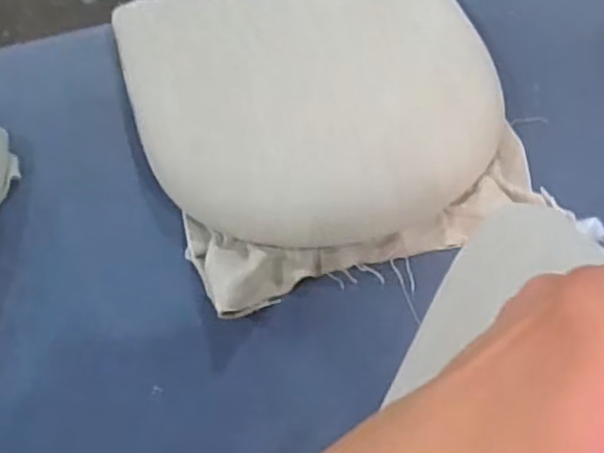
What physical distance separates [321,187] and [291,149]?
0.06 meters

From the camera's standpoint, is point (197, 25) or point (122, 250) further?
point (197, 25)

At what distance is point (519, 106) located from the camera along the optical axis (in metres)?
0.97

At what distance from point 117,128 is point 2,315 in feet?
0.91

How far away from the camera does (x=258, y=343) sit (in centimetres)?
75.6

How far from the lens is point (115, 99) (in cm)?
96.2

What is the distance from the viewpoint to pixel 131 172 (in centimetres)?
90.4

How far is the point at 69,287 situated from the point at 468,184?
1.538ft

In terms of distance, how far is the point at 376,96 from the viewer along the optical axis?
2.753 feet

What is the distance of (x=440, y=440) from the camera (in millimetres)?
166

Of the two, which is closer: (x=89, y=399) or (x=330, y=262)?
(x=89, y=399)

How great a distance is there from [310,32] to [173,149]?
24.5 cm

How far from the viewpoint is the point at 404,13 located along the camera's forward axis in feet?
3.09

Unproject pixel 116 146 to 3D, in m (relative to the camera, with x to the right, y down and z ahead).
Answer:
(-0.231, -0.099, 0.926)

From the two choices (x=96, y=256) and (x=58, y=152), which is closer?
(x=96, y=256)

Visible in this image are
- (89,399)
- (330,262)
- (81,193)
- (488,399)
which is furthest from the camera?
(81,193)

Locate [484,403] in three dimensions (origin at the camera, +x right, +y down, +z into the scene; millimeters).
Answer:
(43, 42, 162)

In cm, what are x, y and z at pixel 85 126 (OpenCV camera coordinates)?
(-27.3, -12.6, 94.6)

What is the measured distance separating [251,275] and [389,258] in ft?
0.53

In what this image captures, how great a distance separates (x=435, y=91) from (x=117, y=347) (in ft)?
1.52

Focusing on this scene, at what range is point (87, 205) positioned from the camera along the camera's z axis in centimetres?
88.5

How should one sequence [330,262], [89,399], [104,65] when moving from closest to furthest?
[89,399]
[330,262]
[104,65]

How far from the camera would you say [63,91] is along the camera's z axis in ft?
3.22
